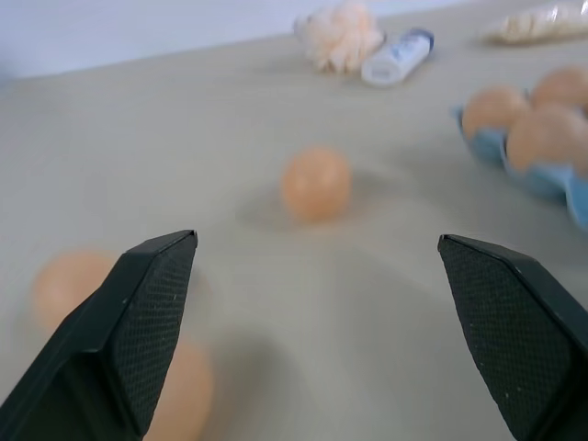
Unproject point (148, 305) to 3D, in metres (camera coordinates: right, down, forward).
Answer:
(-0.028, 0.016, 0.069)

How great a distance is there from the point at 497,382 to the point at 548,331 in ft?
0.066

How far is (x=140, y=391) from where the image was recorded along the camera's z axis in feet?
0.216

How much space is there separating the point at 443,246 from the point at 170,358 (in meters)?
0.077

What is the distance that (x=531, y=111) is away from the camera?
21.0 centimetres

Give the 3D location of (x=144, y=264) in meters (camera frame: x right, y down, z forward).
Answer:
(-0.029, 0.008, 0.071)

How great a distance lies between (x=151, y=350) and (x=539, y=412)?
0.072 metres

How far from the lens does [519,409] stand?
68 mm

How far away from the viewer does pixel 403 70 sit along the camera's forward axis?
1.268ft

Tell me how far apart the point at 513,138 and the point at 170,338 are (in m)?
0.214

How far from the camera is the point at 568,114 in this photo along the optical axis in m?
0.200

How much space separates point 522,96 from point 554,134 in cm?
5.2

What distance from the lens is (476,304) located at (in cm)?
8.3

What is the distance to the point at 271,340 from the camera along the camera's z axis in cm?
15.1

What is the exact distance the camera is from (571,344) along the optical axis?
57mm

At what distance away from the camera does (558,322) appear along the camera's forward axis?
6.0 centimetres

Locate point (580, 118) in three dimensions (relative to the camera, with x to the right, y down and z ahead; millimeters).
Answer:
(160, -58, 200)
